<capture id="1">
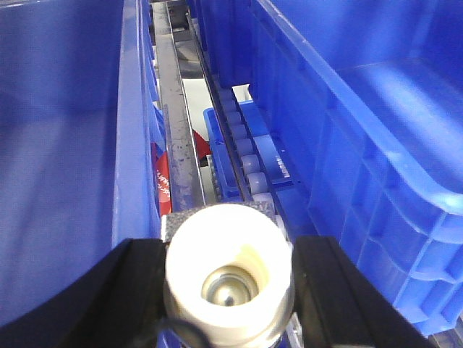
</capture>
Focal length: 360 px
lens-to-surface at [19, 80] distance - 48.5 cm.
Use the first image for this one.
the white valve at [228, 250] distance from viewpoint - 10.3 cm.
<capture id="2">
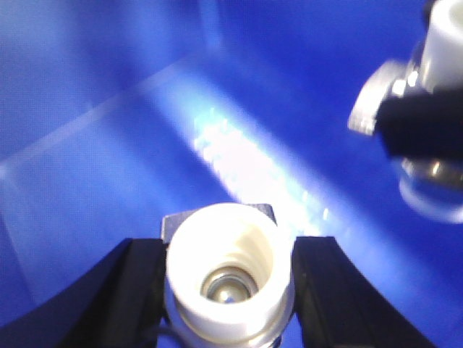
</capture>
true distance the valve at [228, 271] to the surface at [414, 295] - 21.4 cm.
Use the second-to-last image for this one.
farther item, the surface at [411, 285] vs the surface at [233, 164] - The surface at [233, 164].
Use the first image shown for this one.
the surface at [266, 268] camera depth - 9.5 cm.
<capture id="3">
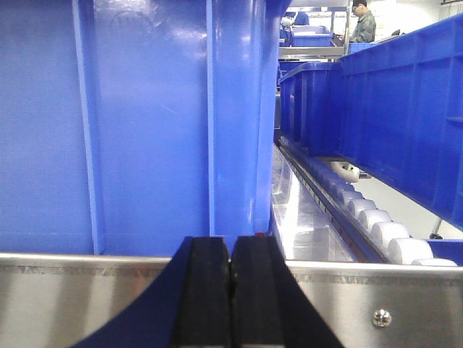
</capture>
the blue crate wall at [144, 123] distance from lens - 20.0 cm.
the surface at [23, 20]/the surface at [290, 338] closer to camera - The surface at [290, 338].
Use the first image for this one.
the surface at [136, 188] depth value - 17.7 cm.
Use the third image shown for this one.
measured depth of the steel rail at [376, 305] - 19.3 cm.
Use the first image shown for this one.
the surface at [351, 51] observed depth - 58.1 cm.
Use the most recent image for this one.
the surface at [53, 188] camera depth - 21.6 cm.
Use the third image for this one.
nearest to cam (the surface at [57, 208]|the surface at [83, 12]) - The surface at [83, 12].
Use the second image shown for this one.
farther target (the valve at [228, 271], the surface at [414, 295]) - The surface at [414, 295].
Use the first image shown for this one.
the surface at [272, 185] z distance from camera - 42.6 cm.
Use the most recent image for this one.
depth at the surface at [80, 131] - 20.1 cm.
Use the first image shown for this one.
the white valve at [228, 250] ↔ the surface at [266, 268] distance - 1.3 cm.
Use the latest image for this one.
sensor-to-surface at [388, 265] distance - 19.2 cm.
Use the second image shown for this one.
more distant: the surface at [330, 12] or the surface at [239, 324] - The surface at [330, 12].
